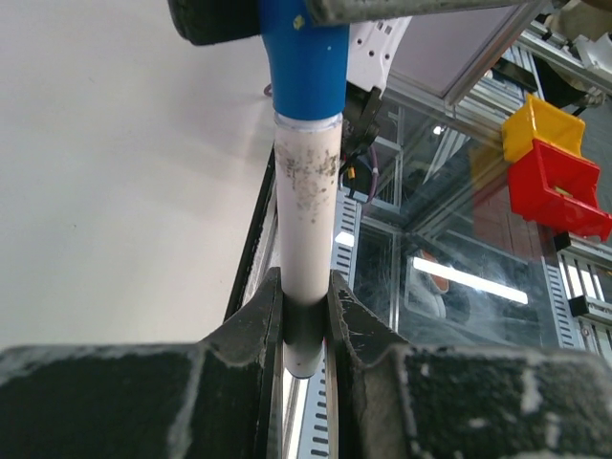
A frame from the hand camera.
What's the camera's distance to the surface at <234, 243>? No need to be exact.
approx. 18in
What's the camera's distance to the surface at <566, 330>? No need to be exact.
approx. 22in
What's the camera's distance to the surface at <416, 316>? No need to be exact.
approx. 19in
What's the camera's distance to the surface at <304, 397>? No need to be exact.
approx. 15in
